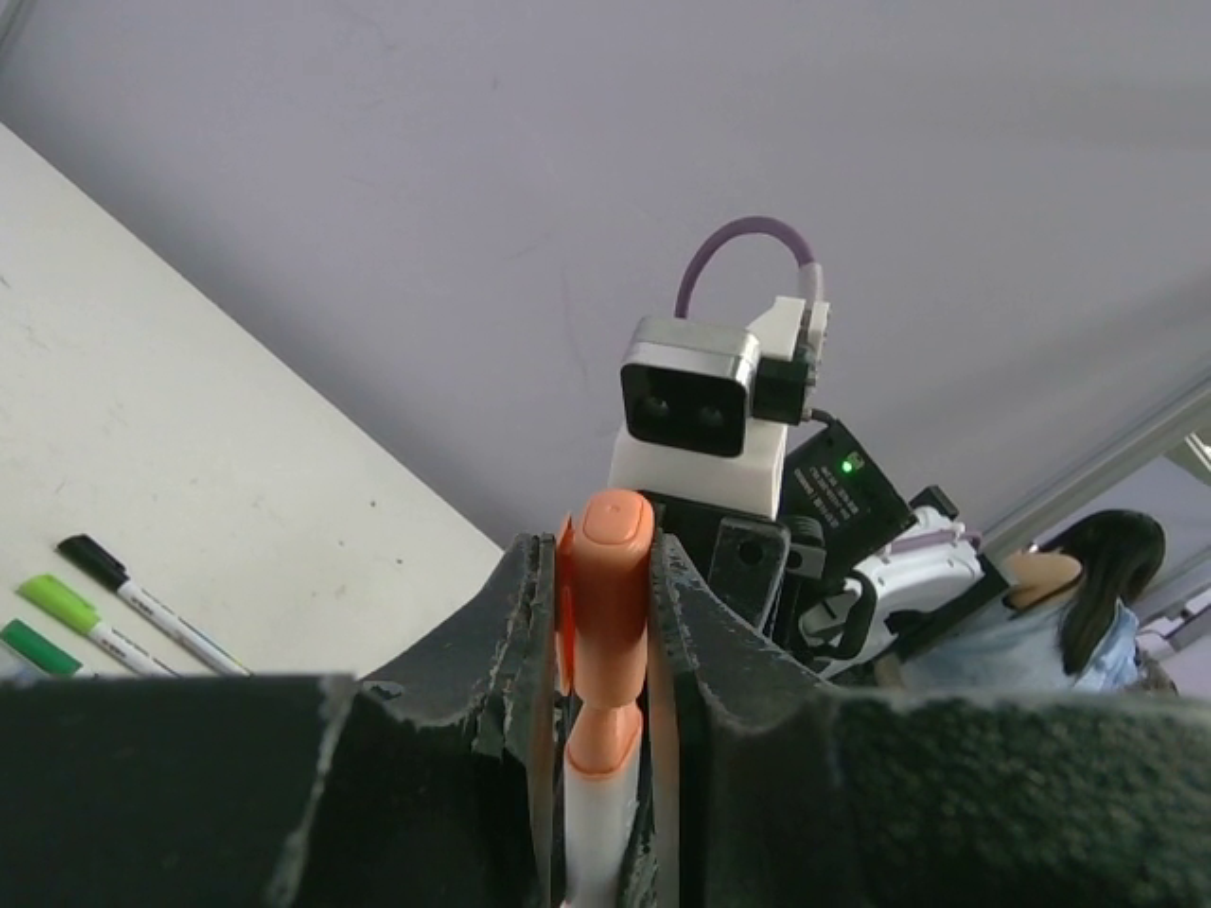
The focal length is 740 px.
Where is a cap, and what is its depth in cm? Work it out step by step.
Location: (44, 591)
Opposite edges: (28, 580), (96, 625)
Size in the image = √((96 - 28)² + (625 - 580)²) = 82 px
Actual size ≈ 4.2 cm
Distance = focal length · actual size / size in the image = 740 · 4.2 / 82 = 37.9 cm
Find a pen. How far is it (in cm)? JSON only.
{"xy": [82, 549], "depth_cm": 43.1}
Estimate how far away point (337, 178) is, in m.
0.686
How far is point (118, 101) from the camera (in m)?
0.679
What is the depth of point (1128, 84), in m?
0.556
